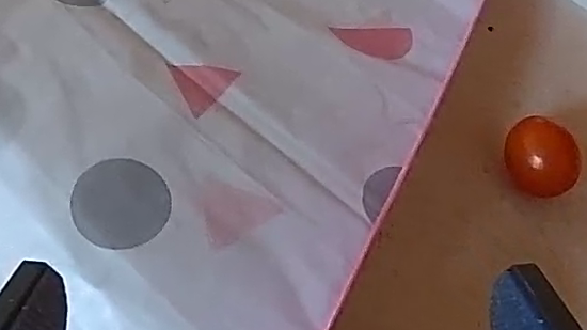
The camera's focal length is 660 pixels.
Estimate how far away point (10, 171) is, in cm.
19.8
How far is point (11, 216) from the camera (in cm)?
19.3
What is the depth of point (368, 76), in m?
0.26
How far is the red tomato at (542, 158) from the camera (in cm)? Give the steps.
True size ≈ 2.9 cm
Endpoints: (542, 116), (542, 197)
Size in the image = 197 − 116 = 81 px
Depth = focal length × true size ÷ size in the image = 660 × 2.9 ÷ 81 = 23.6 cm
